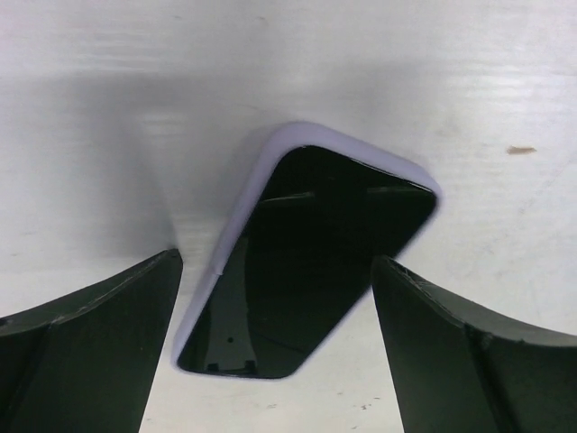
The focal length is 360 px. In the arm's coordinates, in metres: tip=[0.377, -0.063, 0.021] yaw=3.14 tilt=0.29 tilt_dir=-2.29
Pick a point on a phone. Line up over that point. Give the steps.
Phone: pixel (329, 202)
Spot straight below the gripper: (274, 261)
Gap right in the picture ≈ 0.021 m
Gap up in the picture ≈ 0.029 m
Picture right, in the arm's axes = (cos(yaw), sin(yaw)) = (cos(3.14), sin(3.14)) = (-1.000, 0.002)
Picture up, in the arm's axes = (-sin(yaw), cos(yaw)) = (-0.002, -1.000)
Move = gap right × picture right + gap up × picture up = 0.021 × (-1.000, 0.002) + 0.029 × (-0.002, -1.000) = (-0.021, -0.029) m
New position = tip + move = (0.377, -0.063) + (-0.021, -0.029) = (0.356, -0.092) m
Length of the move = √((-0.021)² + (-0.029)²) = 0.036 m
Already lined up (within 0.02 m)? 0.036 ≥ 0.02, so no
